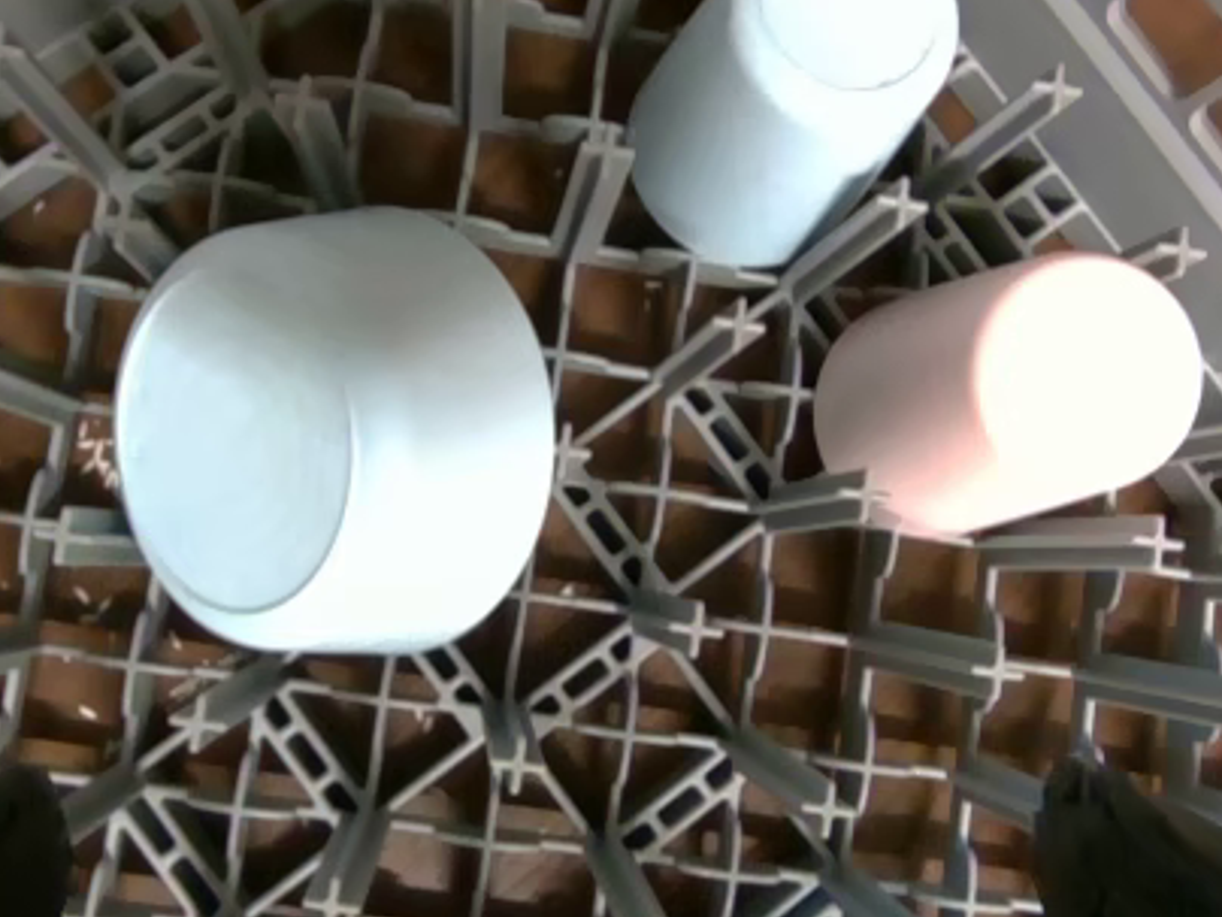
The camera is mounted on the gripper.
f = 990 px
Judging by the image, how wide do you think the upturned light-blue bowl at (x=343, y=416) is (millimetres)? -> 110 mm.
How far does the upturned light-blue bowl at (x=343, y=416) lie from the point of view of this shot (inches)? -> 8.1 in.
